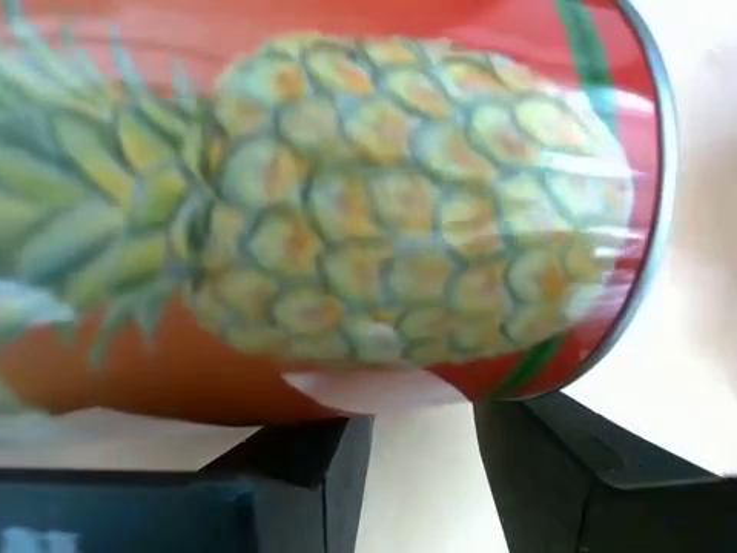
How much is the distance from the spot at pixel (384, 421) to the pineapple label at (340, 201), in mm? 62mm
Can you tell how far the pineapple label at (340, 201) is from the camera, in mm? 57mm
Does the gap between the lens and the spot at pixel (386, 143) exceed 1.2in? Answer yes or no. yes
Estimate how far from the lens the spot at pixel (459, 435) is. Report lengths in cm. 11.1cm
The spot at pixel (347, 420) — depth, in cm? 7.4cm
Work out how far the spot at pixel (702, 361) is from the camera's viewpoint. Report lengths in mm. 137mm
